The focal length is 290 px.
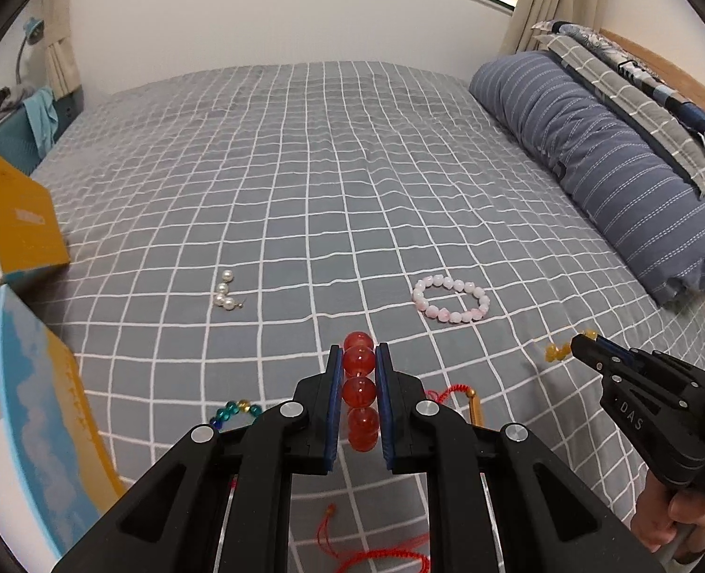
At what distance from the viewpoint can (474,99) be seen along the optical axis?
0.745 m

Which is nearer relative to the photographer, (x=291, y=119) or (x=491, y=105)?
(x=291, y=119)

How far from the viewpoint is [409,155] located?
1.623 ft

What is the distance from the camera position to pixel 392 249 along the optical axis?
0.321 metres

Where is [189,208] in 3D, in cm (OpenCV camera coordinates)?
(-22.4, -10.7, 34.2)

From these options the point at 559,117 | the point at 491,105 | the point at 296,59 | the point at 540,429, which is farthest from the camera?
the point at 296,59

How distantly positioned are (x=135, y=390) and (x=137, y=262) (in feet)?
0.523

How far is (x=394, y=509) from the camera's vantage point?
0.158 metres

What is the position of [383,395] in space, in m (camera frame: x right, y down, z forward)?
(0.010, 0.034, 0.086)

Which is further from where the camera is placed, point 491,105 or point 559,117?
point 491,105

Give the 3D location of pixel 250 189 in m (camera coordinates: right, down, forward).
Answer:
(-0.145, -0.138, 0.378)

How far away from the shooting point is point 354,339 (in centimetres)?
12.6

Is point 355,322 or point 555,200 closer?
point 355,322

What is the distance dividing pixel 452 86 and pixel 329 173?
719 mm

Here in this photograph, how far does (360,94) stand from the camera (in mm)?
659

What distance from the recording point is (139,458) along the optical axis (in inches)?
5.93

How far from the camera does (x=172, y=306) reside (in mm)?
241

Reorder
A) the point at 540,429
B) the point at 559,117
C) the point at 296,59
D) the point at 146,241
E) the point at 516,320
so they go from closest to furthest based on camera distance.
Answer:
the point at 540,429 → the point at 516,320 → the point at 146,241 → the point at 559,117 → the point at 296,59

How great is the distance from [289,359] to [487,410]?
0.560ft

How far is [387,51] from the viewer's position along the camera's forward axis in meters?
0.757

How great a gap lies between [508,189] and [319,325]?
440 mm

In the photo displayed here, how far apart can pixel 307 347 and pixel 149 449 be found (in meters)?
0.163

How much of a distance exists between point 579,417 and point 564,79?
767 millimetres
